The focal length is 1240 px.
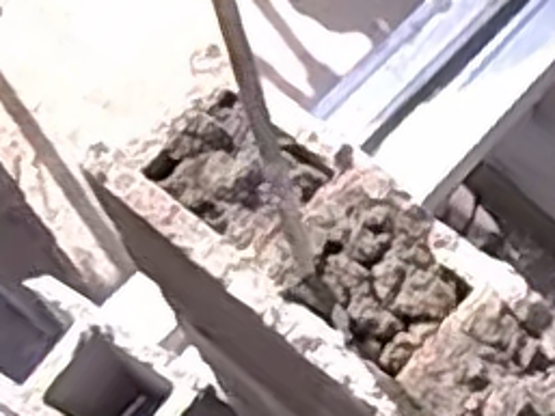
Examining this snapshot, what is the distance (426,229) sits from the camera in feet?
2.48

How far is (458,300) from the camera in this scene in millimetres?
722

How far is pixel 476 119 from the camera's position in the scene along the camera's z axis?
4.835 feet

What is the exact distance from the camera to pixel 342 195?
753 mm

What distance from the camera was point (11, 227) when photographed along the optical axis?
7.363ft

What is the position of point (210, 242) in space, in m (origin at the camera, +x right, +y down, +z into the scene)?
(-0.039, 0.021, 0.757)

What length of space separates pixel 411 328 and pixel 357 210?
3.15 inches

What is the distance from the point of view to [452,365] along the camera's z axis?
0.71 meters

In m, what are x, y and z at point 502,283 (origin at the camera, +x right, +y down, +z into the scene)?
(0.133, 0.044, 0.727)

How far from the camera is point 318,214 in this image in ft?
2.45

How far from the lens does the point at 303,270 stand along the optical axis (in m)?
0.73

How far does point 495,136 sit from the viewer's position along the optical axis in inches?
93.15

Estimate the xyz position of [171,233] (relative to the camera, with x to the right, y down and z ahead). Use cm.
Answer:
(-6.2, 1.6, 76.0)

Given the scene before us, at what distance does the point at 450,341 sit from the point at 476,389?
3.2 cm
